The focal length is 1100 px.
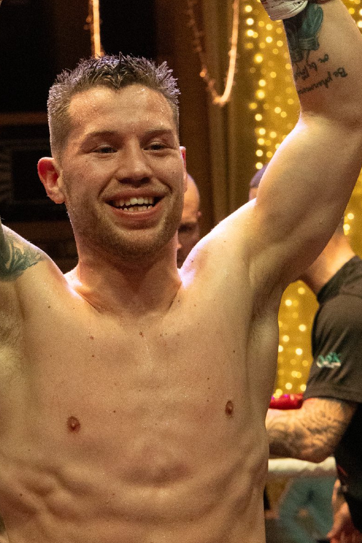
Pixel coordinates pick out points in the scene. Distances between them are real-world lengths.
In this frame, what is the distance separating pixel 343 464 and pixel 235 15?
451 centimetres

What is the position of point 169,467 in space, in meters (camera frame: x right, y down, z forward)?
(-0.02, 0.26, 1.48)

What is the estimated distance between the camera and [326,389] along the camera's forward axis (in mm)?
2166

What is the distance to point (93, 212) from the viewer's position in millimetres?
1542

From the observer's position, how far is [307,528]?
3921 mm

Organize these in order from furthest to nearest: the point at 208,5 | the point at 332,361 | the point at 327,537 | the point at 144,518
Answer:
the point at 208,5
the point at 327,537
the point at 332,361
the point at 144,518

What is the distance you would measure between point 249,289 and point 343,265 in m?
0.75

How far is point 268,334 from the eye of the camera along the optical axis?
1.65 meters

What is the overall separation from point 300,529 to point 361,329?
190 cm

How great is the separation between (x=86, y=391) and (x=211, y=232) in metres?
0.33

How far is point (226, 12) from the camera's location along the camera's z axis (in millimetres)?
6475

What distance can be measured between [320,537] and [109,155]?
8.30ft

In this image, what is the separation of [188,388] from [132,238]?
0.73 ft

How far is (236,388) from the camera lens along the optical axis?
1554mm

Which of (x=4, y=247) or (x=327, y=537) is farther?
(x=327, y=537)

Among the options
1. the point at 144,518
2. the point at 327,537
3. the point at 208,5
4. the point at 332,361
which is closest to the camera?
the point at 144,518

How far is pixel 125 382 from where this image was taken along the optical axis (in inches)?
59.3

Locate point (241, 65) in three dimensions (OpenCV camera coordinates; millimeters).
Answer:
(358, -1216, 6490)

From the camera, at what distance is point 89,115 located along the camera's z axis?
1.56 meters

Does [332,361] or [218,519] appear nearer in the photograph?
[218,519]

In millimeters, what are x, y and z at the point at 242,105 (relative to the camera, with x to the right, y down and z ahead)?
(363, -983, 6524)

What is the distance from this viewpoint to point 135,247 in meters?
1.53

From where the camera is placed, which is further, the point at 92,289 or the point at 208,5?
the point at 208,5
